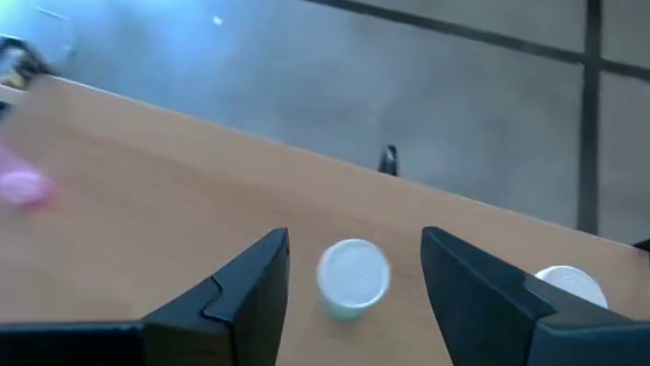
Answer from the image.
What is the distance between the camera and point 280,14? The distance from the camera to point 280,14 is 171.7 centimetres.
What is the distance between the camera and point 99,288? The distance from the camera to point 99,288 is 20.2 centimetres.
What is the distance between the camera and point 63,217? The distance from the camera to point 63,217 is 21.9 centimetres.
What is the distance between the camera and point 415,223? The distance from the camera to point 415,223 is 22.1 centimetres.
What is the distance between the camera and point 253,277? The distance from the camera to point 253,277 is 7.3 centimetres.
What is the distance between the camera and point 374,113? The distance from the camera to point 374,113 is 146.7 centimetres.
